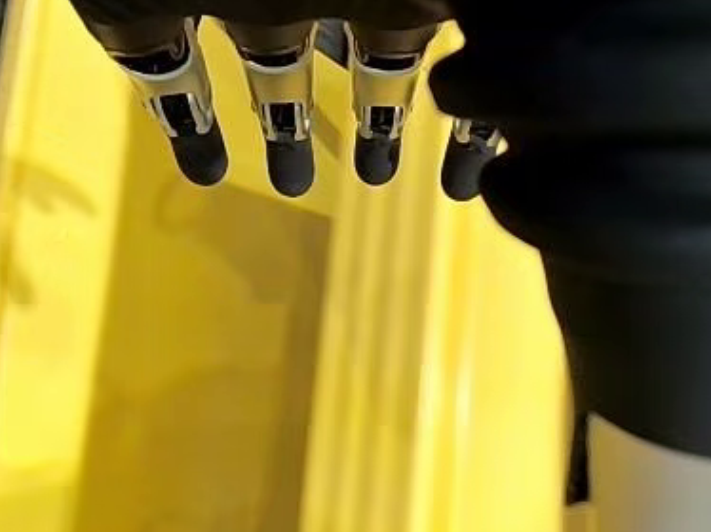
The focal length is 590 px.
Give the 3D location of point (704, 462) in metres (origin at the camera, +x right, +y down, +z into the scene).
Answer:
(0.037, 0.021, 0.065)

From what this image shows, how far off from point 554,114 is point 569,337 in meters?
0.028

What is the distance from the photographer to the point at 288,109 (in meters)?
0.163

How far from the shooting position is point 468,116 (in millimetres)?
67

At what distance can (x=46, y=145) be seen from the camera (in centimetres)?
50.0

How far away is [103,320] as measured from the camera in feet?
1.681

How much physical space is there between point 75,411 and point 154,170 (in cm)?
23.9

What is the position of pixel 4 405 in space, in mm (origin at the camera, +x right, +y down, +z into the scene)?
(-266, 106, 434)

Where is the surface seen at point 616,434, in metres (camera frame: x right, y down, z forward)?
(0.031, 0.020, 0.071)

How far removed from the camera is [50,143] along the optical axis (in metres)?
0.503

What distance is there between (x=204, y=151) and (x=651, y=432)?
13.0 centimetres

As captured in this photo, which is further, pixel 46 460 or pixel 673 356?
pixel 46 460

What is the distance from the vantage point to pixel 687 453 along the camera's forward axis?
65mm

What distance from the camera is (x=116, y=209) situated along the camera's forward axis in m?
0.539

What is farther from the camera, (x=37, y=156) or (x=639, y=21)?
(x=37, y=156)

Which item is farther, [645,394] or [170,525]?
[170,525]

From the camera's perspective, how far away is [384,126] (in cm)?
17.0

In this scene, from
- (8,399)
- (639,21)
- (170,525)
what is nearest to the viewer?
(639,21)

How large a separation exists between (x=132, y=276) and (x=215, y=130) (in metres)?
0.418

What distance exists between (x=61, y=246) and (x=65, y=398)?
128mm

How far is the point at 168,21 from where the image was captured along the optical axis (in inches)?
4.14

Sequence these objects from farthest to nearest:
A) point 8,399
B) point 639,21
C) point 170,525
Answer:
point 170,525 > point 8,399 > point 639,21
